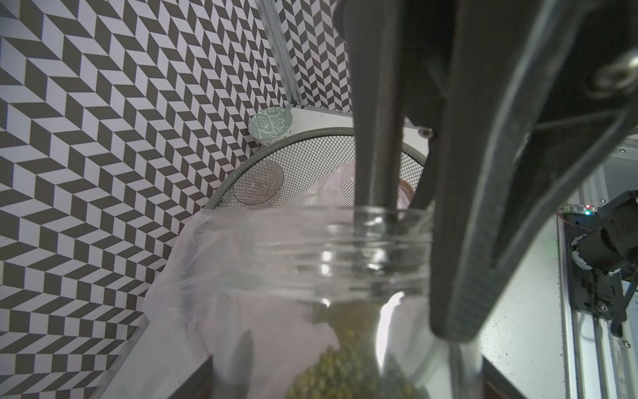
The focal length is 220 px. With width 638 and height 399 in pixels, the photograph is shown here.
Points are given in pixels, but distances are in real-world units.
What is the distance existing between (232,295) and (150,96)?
40.9cm

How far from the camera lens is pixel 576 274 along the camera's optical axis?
1.201 ft

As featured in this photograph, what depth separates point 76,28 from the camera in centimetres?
25.7

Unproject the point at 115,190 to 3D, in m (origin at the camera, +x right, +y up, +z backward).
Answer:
(-0.322, 0.028, -0.326)

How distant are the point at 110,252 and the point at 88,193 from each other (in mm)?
92

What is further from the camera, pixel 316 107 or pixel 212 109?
pixel 316 107

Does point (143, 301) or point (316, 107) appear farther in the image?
point (316, 107)

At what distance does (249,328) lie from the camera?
0.06 metres

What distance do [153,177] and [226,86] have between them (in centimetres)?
21.5

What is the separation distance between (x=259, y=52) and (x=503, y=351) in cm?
70.0

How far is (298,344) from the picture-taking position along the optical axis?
59 mm

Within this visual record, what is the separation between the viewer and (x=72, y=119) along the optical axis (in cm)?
27.1

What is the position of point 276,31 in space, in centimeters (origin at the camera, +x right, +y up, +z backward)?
(-13.8, 40.2, -53.1)

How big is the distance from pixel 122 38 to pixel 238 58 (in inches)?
7.80

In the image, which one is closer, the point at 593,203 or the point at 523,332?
the point at 523,332

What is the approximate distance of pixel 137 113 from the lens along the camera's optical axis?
1.069ft

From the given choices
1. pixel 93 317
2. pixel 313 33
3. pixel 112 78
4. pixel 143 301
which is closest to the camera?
pixel 112 78

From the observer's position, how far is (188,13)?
352mm

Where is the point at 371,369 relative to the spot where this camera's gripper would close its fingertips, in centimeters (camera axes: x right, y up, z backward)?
(0.9, 1.4, 4.1)

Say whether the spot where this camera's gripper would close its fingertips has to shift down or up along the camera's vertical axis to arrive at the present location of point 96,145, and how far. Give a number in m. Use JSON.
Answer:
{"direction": "up", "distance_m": 0.133}

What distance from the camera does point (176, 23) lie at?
1.115 ft

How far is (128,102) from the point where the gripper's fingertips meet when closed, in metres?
0.41

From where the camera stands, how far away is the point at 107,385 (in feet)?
1.24

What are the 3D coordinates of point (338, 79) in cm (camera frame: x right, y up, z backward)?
(1.2, 33.1, -59.9)

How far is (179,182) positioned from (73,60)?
7.41 inches

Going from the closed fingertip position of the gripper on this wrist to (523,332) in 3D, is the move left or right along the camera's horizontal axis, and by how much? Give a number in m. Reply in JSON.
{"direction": "right", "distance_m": 0.295}

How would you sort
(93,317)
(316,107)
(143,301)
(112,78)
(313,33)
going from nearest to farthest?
(112,78) < (93,317) < (143,301) < (313,33) < (316,107)
